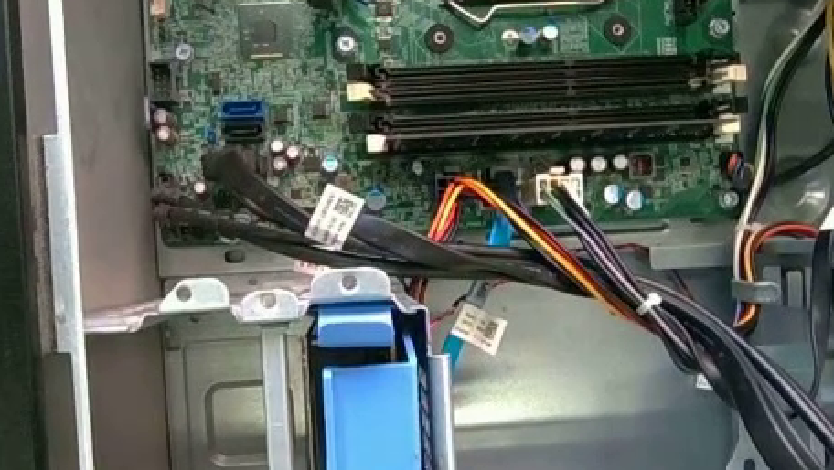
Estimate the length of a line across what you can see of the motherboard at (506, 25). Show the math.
Physical size ≈ 24.5 cm
Opposite edges: (147, 25), (732, 25)
Apparent size = 732 - 147 = 585 px
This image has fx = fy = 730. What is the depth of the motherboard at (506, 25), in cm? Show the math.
Depth = focal length * physical size / apparent size = 730 * 24.5 / 585 = 30.6 cm
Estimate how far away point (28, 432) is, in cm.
14.1
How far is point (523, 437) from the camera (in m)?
0.32
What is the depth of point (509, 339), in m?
0.32
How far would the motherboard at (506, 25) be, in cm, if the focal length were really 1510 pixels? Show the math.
Depth = focal length * physical size / apparent size = 1510 * 24.5 / 585 = 63.2 cm
